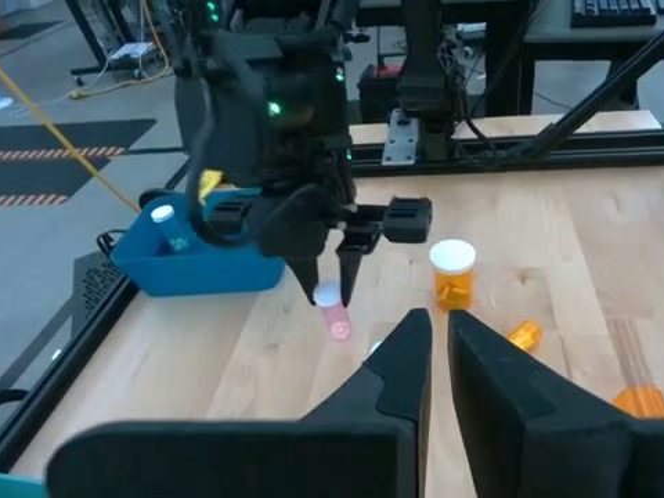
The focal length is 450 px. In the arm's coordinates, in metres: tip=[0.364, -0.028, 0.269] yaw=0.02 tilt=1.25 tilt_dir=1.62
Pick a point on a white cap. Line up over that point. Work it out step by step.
White cap: pixel (453, 253)
Going straight down, the gripper lands: below the image
Error right in the image ≈ 0.024 m
Error up in the image ≈ 0.274 m
Image right, in the arm's axes = (cos(yaw), sin(yaw)) = (cos(0.02), sin(0.02)) = (1.000, 0.020)
Image up, in the arm's axes = (-sin(yaw), cos(yaw)) = (-0.020, 1.000)
Move = error right · image right + error up · image up = 0.024 · (1.000, 0.020) + 0.274 · (-0.020, 1.000) = (0.019, 0.274) m
New position = tip + move = (0.364, -0.028) + (0.019, 0.274) = (0.383, 0.246) m
Distance to move = √(0.019² + 0.274²) = 0.275 m
Lined up before the move (within 0.02 m)? 0.275 ≥ 0.02, so no
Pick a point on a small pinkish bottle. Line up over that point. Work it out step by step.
Small pinkish bottle: pixel (327, 295)
Going straight down, the gripper lands: below the image
Error right in the image ≈ -0.092 m
Error up in the image ≈ 0.214 m
Image right, in the arm's axes = (cos(yaw), sin(yaw)) = (cos(0.02), sin(0.02)) = (1.000, 0.020)
Image up, in the arm's axes = (-sin(yaw), cos(yaw)) = (-0.020, 1.000)
Move = error right · image right + error up · image up = -0.092 · (1.000, 0.020) + 0.214 · (-0.020, 1.000) = (-0.096, 0.212) m
New position = tip + move = (0.364, -0.028) + (-0.096, 0.212) = (0.268, 0.184) m
Distance to move = √((-0.096)² + 0.212²) = 0.233 m
Lined up before the move (within 0.02 m)? 0.233 ≥ 0.02, so no
